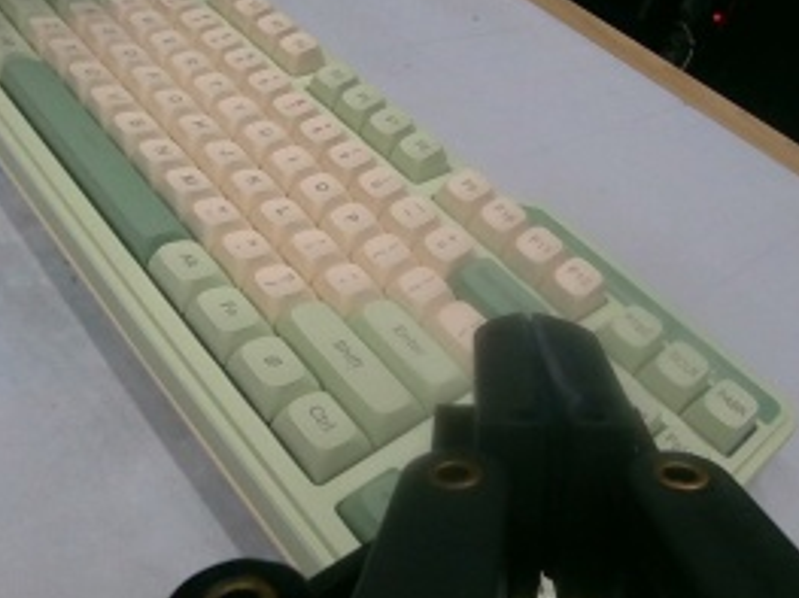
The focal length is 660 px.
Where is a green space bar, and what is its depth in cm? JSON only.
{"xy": [144, 223], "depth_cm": 20.7}
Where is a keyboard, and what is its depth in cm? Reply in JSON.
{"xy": [296, 250], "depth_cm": 21.4}
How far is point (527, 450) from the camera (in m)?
0.081
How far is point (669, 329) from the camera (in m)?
0.234
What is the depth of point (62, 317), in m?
0.210
